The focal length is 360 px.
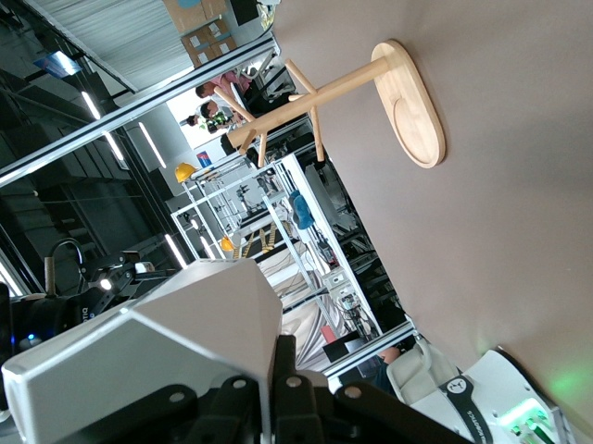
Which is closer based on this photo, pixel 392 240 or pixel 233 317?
pixel 233 317

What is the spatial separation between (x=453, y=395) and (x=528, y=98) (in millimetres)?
607

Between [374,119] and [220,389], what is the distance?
748mm

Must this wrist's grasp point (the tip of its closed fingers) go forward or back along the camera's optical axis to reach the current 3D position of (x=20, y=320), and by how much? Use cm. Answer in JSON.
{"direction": "forward", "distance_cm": 18.8}

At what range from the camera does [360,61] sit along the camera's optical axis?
70.4cm

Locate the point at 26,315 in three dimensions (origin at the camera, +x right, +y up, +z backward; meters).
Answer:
(-0.274, -0.093, -0.358)

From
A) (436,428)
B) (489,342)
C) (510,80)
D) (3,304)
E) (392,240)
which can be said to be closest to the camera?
(436,428)

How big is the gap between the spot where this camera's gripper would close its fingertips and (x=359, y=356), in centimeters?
149.1

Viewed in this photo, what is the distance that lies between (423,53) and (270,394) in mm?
522

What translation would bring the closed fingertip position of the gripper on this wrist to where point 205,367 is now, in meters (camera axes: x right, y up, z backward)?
(-0.035, -0.011, -0.012)

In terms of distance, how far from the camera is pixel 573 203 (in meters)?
0.391

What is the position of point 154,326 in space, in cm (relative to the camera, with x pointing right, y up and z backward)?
(-5.5, -4.0, -13.6)

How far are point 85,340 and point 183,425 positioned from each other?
0.066 metres

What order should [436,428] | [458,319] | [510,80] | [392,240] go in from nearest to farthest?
1. [436,428]
2. [510,80]
3. [458,319]
4. [392,240]

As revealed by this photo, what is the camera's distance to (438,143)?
0.567m

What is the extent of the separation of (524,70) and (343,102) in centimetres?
57.3

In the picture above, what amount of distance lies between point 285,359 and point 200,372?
61mm

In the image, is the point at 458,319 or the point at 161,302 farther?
the point at 458,319

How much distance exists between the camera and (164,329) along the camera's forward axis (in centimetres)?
13.3

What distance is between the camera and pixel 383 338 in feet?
5.025

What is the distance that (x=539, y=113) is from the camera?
1.227 ft

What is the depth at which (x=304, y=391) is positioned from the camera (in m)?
0.112

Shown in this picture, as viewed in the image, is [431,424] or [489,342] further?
[489,342]

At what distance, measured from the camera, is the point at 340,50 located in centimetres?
76.9

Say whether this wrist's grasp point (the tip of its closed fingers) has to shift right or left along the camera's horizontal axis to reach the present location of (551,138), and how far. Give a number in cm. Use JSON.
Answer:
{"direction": "right", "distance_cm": 27.8}

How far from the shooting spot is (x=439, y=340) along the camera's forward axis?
116.1 cm

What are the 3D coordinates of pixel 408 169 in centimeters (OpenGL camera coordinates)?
(22.8, 11.2, -74.7)
